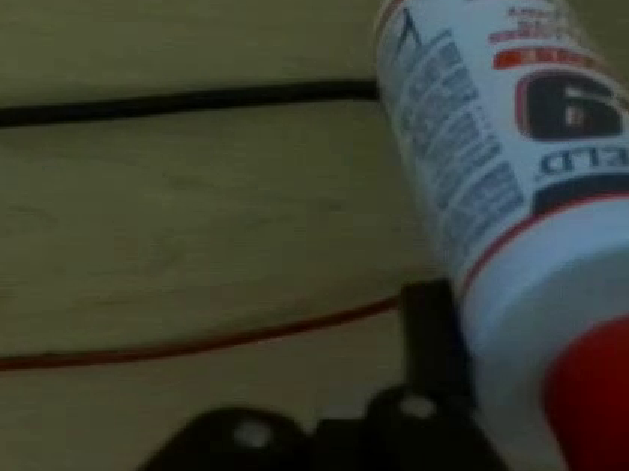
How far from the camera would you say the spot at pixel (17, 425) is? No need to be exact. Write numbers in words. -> thirty-two centimetres
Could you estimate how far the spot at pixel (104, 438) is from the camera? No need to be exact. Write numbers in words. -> thirty-two centimetres
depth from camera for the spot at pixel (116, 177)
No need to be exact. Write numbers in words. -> twenty-eight centimetres
